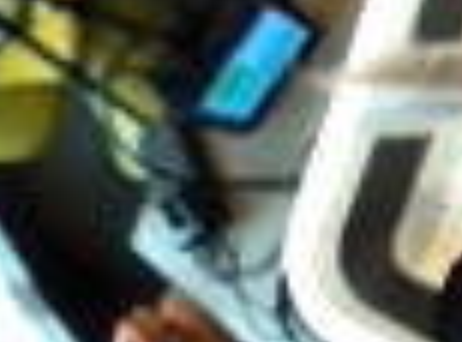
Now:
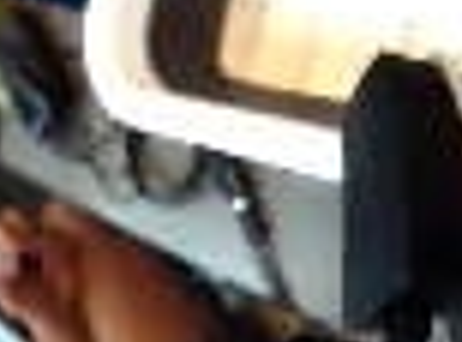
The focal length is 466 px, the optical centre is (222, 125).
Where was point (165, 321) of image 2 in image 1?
out of view
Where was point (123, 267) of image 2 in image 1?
out of view
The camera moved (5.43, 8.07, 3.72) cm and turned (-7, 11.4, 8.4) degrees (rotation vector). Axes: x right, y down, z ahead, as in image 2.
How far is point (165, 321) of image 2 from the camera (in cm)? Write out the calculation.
Match in image 1: out of view, so can't triangulate
Depth by eye ≈ 62.8 cm
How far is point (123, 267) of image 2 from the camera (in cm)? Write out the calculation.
Match in image 1: out of view, so can't triangulate
Depth by eye ≈ 63.8 cm
